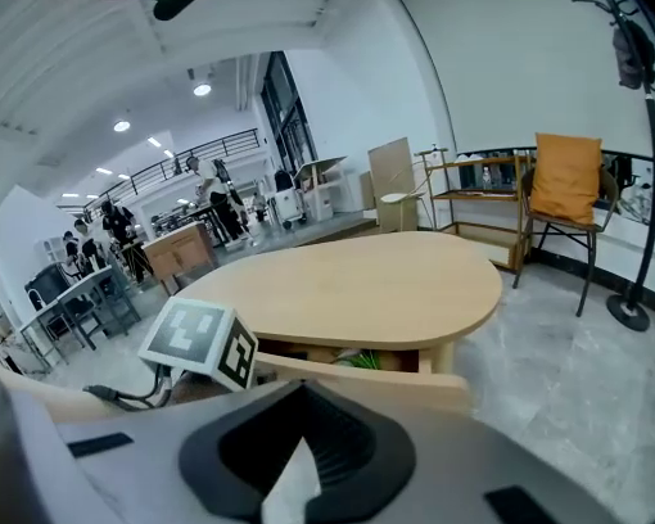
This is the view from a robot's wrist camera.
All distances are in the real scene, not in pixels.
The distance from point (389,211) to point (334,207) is 1100 millimeters.
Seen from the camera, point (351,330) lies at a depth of 263 millimeters.
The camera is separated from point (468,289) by 282 millimeters.
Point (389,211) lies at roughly 2178 millimeters from the camera.
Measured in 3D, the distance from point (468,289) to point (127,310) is 2943 millimeters.
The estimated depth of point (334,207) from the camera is 3063 millimeters.
